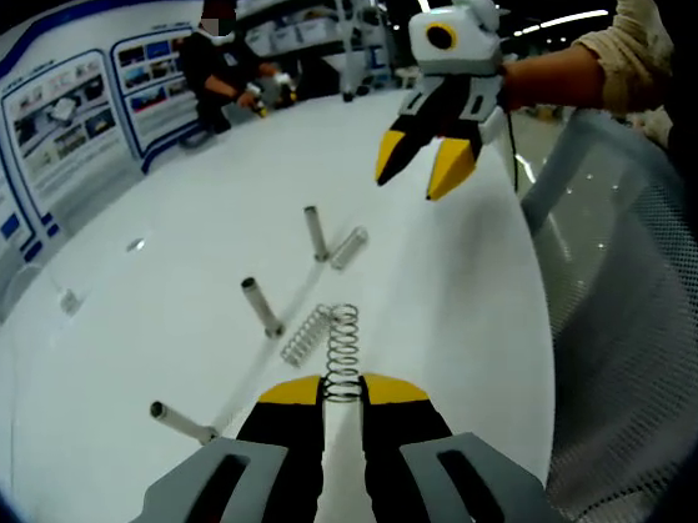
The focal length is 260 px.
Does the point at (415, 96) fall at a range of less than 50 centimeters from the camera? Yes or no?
Yes
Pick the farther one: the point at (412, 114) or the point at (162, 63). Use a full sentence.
Ranking the point at (412, 114) and the point at (162, 63) by depth, the farther comes out as the point at (162, 63).
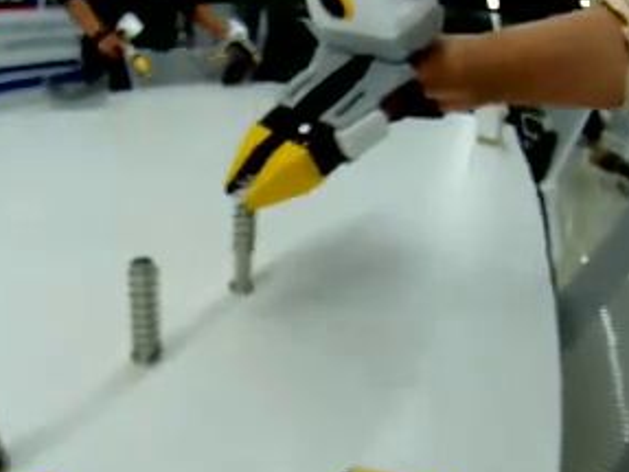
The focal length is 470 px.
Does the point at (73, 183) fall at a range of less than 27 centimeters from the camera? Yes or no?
No
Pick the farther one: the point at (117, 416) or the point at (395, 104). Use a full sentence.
Ranking the point at (117, 416) and the point at (395, 104) by depth, the farther comes out as the point at (395, 104).
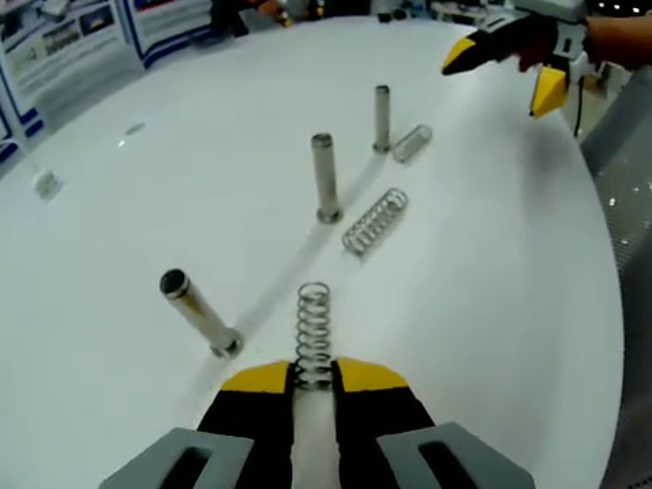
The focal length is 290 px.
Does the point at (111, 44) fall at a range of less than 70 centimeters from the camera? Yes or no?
No
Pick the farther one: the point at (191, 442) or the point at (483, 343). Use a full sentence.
Ranking the point at (191, 442) and the point at (483, 343) by depth, the farther comes out as the point at (483, 343).
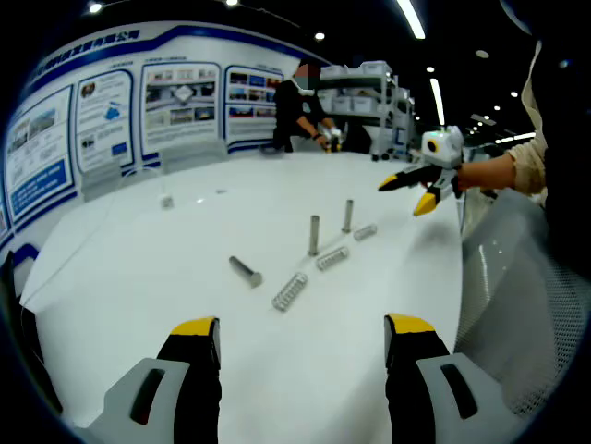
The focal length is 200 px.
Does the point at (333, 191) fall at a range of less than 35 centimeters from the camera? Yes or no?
No
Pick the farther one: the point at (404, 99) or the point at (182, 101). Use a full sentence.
Ranking the point at (404, 99) and the point at (182, 101) by depth, the farther comes out as the point at (404, 99).
